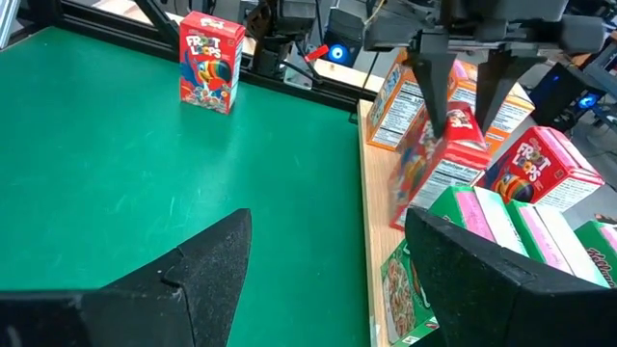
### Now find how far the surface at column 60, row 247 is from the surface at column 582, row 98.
~3495 millimetres

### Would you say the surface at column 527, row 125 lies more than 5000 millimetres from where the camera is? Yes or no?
No

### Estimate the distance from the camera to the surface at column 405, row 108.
~388 millimetres

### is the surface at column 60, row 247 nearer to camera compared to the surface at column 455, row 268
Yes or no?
No

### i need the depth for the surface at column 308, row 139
~480 millimetres

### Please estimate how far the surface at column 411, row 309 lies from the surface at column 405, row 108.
~245 millimetres

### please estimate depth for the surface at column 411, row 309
~228 millimetres

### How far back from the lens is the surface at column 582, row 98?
~2592 millimetres

